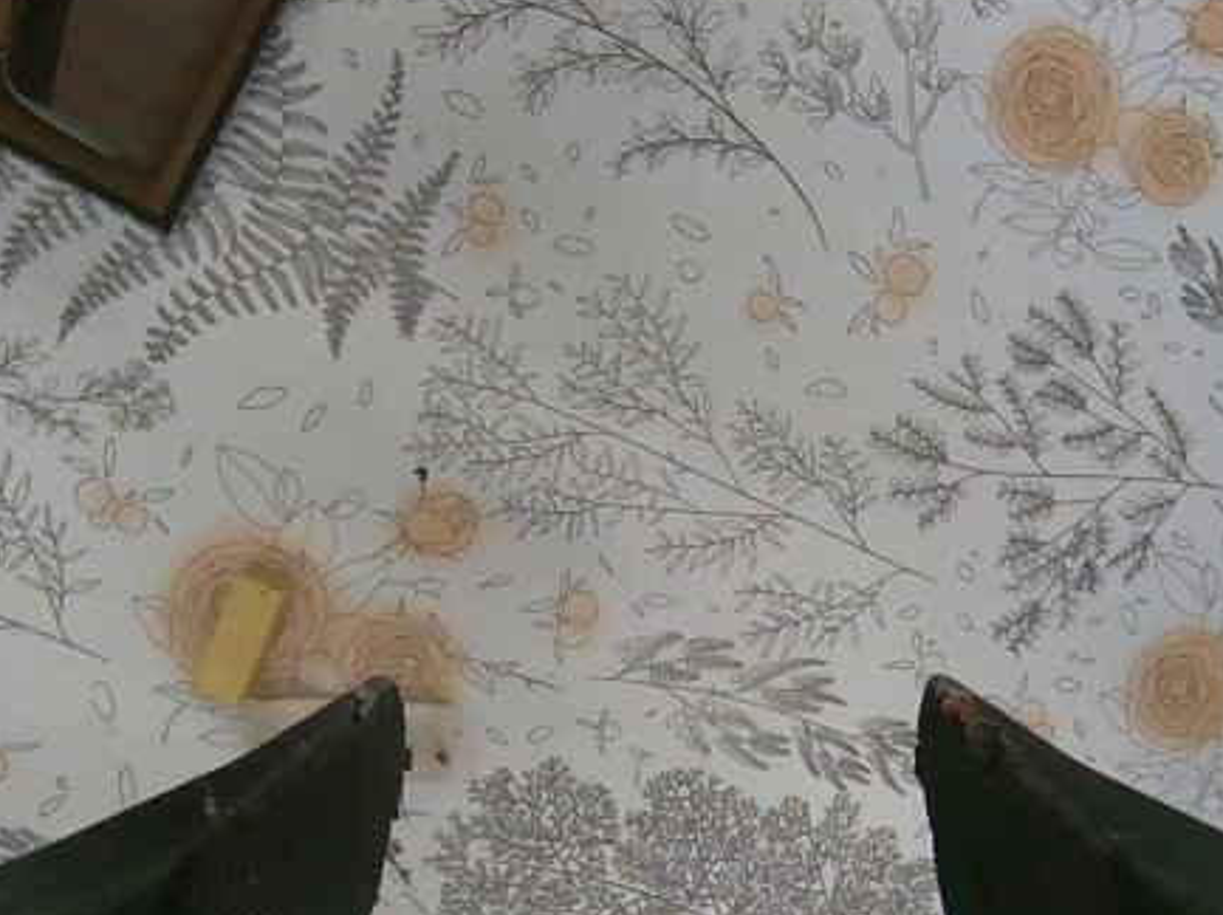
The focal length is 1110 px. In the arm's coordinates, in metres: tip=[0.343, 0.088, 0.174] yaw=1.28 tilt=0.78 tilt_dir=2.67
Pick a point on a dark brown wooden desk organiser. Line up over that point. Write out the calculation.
Dark brown wooden desk organiser: at (91, 35)
Going straight down, the gripper lands at: (565, 564)
Offset right in the picture ≈ -0.089 m
Offset up in the picture ≈ 0.107 m
Picture right, in the arm's axes = (cos(yaw), sin(yaw)) = (cos(1.28), sin(1.28)) = (0.287, 0.958)
Picture up, in the arm's axes = (-sin(yaw), cos(yaw)) = (-0.958, 0.287)
Move = offset right · picture right + offset up · picture up = -0.089 · (0.287, 0.958) + 0.107 · (-0.958, 0.287) = (-0.128, -0.055) m
New position = tip + move = (0.343, 0.088) + (-0.128, -0.055) = (0.215, 0.033) m
Length of the move = √((-0.128)² + (-0.055)²) = 0.139 m
Lined up to begin with (within 0.02 m)? 0.139 ≥ 0.02, so no
